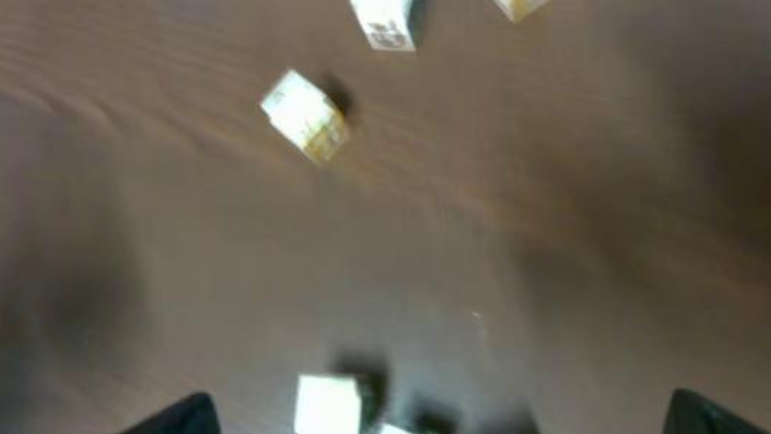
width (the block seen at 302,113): 3.3 cm.
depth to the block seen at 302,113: 27.0 cm.
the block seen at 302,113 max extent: 5.1 cm.
